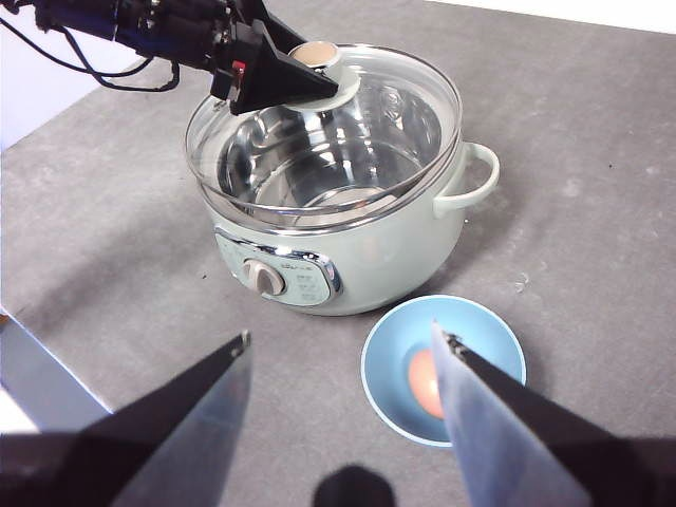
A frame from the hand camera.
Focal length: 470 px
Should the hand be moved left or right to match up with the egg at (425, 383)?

Right, no doubt.

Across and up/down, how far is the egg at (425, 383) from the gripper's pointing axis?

The gripper should go 2.4 inches to the right and 6.2 inches down.

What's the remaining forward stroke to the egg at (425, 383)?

7.6 inches from the fingertips.

